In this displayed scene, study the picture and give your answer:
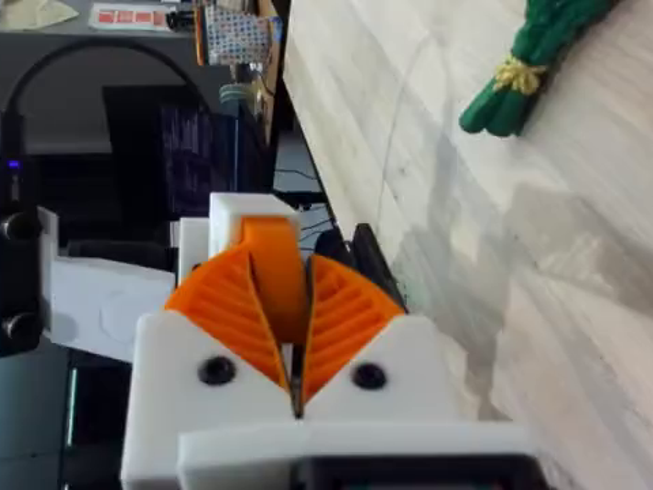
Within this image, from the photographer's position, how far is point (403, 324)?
139mm

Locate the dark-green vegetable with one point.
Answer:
[529, 61]

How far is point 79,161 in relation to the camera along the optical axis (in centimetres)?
315.1

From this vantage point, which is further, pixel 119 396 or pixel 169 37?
pixel 119 396

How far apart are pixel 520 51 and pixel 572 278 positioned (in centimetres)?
11.4

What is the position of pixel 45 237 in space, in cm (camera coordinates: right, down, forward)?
(-17.7, -0.5, 30.1)

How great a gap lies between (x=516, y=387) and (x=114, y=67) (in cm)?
312.2

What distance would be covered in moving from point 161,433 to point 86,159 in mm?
3491

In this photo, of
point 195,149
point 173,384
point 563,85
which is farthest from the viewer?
point 195,149

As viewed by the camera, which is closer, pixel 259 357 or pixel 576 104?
pixel 259 357

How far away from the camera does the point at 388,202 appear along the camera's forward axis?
457 millimetres

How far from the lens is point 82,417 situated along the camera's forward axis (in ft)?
12.441

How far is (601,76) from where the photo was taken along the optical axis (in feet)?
0.756

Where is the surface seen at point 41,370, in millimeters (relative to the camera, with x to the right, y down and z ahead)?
(-2315, 1025, 3897)

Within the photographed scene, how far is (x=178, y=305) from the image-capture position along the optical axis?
13.9 centimetres

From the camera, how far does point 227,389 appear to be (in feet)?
0.374

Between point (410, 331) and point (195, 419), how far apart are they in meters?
0.061

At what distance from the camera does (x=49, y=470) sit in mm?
3493
